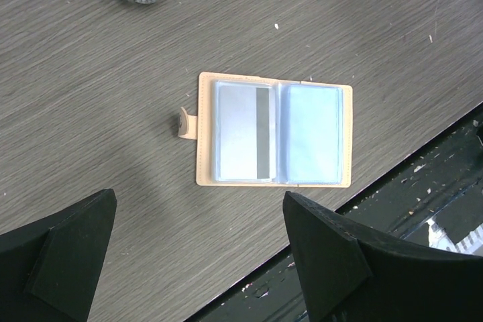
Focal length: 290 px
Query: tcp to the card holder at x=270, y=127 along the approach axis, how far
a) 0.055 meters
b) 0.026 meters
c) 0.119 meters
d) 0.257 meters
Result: c
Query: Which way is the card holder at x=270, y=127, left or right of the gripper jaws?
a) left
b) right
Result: b
